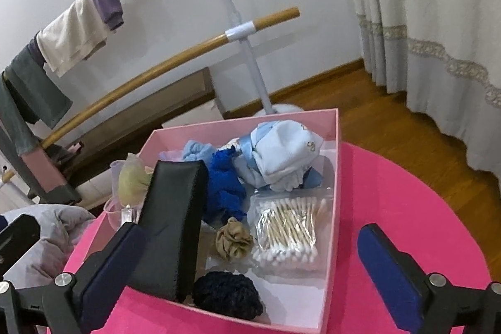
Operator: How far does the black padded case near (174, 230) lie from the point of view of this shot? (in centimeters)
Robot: The depth is 20.9 centimeters.
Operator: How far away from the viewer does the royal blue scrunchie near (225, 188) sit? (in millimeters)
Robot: I'd say 269 millimeters.
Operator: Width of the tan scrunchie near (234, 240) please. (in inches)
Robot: Somewhere near 1.5 inches.
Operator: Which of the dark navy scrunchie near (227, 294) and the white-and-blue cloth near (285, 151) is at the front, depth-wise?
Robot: It's the dark navy scrunchie.
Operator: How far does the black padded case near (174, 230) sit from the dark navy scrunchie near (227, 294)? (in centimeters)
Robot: The distance is about 7.3 centimeters.
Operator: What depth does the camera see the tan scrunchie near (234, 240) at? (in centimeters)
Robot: Its depth is about 23.0 centimeters.
